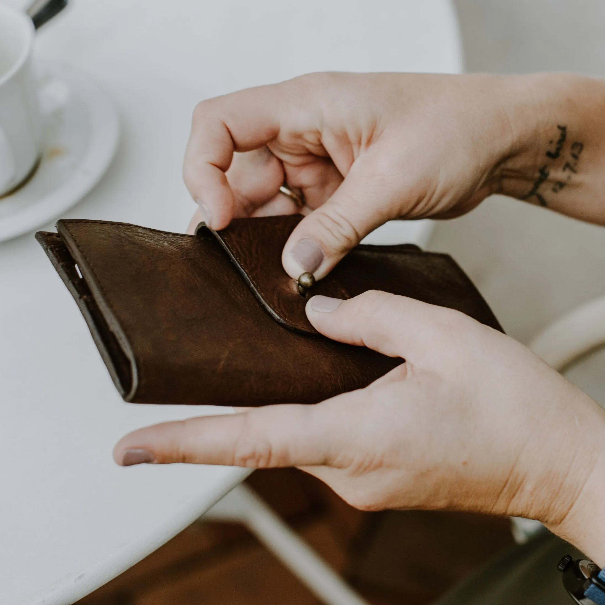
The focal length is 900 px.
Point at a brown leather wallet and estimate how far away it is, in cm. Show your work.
Location: (232, 309)
Edge pixels: (75, 299), (500, 328)
Apparent size = √((500 - 75)² + (328 - 299)²) = 426 px
Actual size ≈ 17.5 cm
Distance = focal length · actual size / apparent size = 900 · 17.5 / 426 = 37.0 cm
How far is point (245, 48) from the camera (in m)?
0.55
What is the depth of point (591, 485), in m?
0.39
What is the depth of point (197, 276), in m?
0.38
